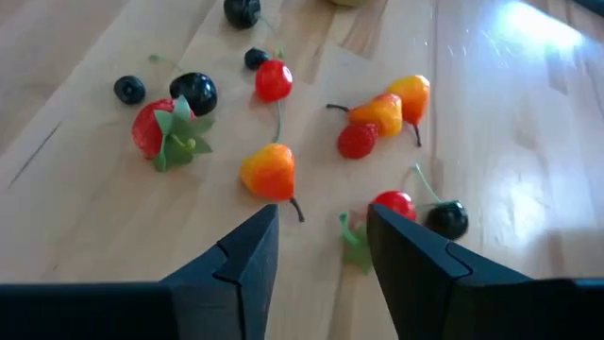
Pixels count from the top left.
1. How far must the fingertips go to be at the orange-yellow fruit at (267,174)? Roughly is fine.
56mm
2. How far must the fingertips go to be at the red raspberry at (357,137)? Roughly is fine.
95mm
